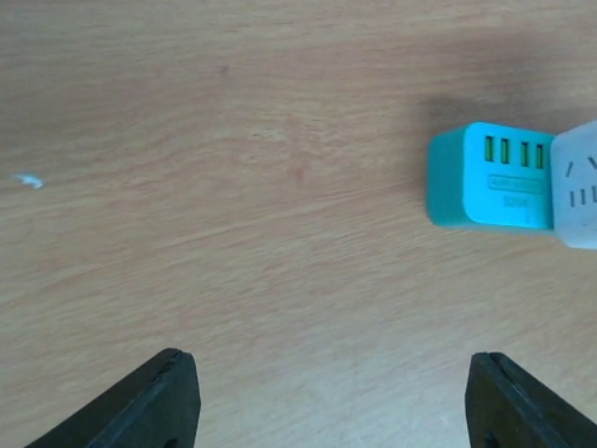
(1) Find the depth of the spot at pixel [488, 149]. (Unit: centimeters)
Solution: ~23.0 centimeters.
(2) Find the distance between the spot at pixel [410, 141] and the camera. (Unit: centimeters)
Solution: ~25.2 centimeters.
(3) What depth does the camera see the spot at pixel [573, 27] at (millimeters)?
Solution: ~293 millimeters.
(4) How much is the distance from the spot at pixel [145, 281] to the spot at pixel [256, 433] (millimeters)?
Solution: ~81 millimeters.
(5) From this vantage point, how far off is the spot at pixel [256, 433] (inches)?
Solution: ~8.7 inches.
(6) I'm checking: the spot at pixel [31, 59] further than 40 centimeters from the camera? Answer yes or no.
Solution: No.
